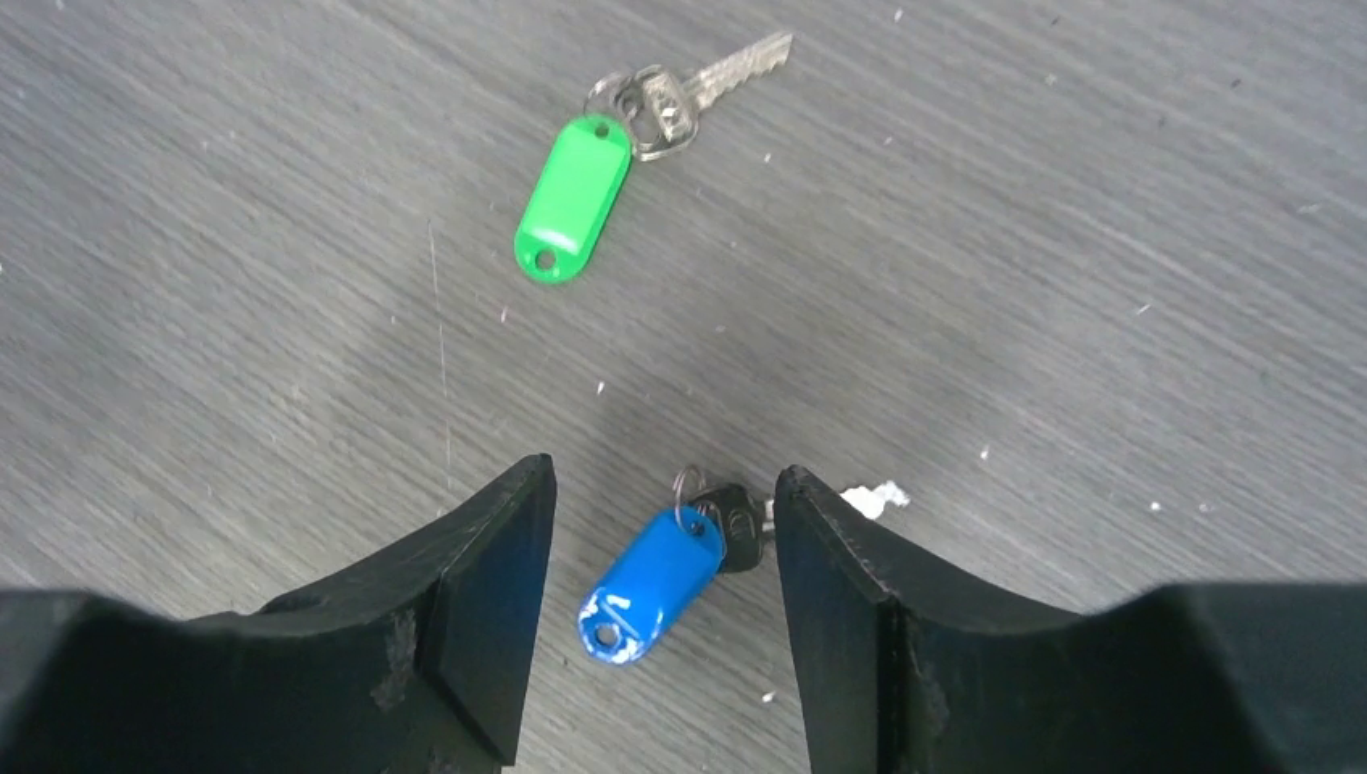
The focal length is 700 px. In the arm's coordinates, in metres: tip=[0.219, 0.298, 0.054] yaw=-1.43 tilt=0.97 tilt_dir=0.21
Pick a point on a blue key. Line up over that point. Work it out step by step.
Blue key: pixel (661, 573)
Going straight down, the gripper lands at: (679, 476)
Gap right in the image ~ -0.003 m
Gap up in the image ~ -0.024 m
Image right, in the arm's axes = (cos(yaw), sin(yaw)) = (cos(-1.43), sin(-1.43)) = (0.140, -0.990)
Image up, in the arm's axes = (-sin(yaw), cos(yaw)) = (0.990, 0.140)
Move = gap right * image right + gap up * image up = -0.003 * (0.140, -0.990) + (-0.024) * (0.990, 0.140) = (-0.024, 0.000) m
Target = tip + move = (0.219, 0.298) + (-0.024, 0.000) = (0.195, 0.298) m
Length of the move = sqrt((-0.024)**2 + 0.000**2) = 0.024 m
Lined up to begin with (within 0.02 m)? 0.024 >= 0.02, so no
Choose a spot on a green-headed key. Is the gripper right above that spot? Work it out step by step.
Green-headed key: pixel (585, 168)
Going straight down, the gripper lands at: (679, 476)
Gap right in the image ~ -0.025 m
Gap up in the image ~ 0.085 m
Image right, in the arm's axes = (cos(yaw), sin(yaw)) = (cos(-1.43), sin(-1.43)) = (0.140, -0.990)
Image up, in the arm's axes = (-sin(yaw), cos(yaw)) = (0.990, 0.140)
Move = gap right * image right + gap up * image up = -0.025 * (0.140, -0.990) + 0.085 * (0.990, 0.140) = (0.081, 0.037) m
Target = tip + move = (0.219, 0.298) + (0.081, 0.037) = (0.300, 0.335) m
Length of the move = sqrt(0.081**2 + 0.037**2) = 0.089 m
Lined up (within 0.02 m)? 0.089 >= 0.02, so no
